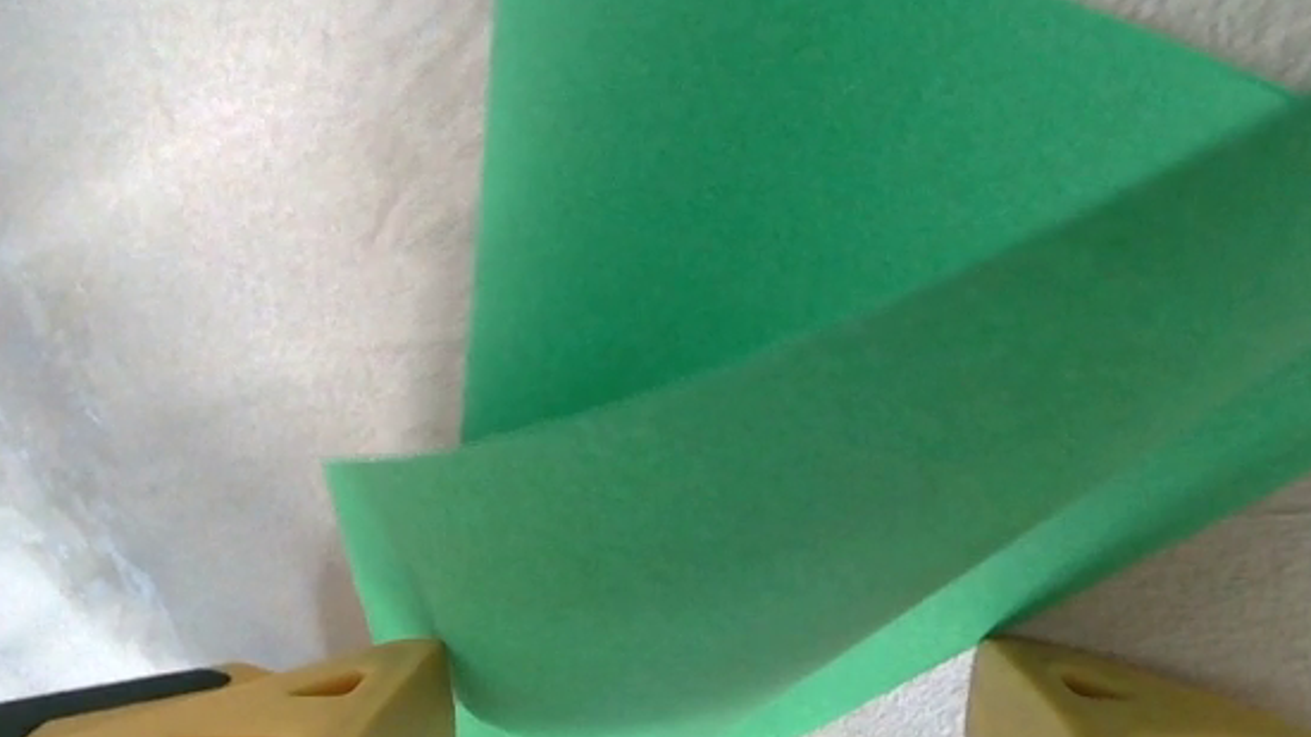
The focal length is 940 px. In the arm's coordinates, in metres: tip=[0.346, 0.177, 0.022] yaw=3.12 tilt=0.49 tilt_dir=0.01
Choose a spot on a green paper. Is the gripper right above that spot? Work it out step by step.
Green paper: at (911, 289)
Spot straight below the gripper: (724, 666)
Gap right in the image ≈ 0.014 m
Gap up in the image ≈ 0.043 m
Image right, in the arm's axes = (cos(yaw), sin(yaw)) = (cos(3.12), sin(3.12)) = (-1.000, 0.022)
Image up, in the arm's axes = (-sin(yaw), cos(yaw)) = (-0.022, -1.000)
Move = gap right × image right + gap up × image up = 0.014 × (-1.000, 0.022) + 0.043 × (-0.022, -1.000) = (-0.015, -0.043) m
New position = tip + move = (0.346, 0.177) + (-0.015, -0.043) = (0.331, 0.134) m
Length of the move = √((-0.015)² + (-0.043)²) = 0.046 m
Lined up (within 0.02 m)? 0.046 ≥ 0.02, so no
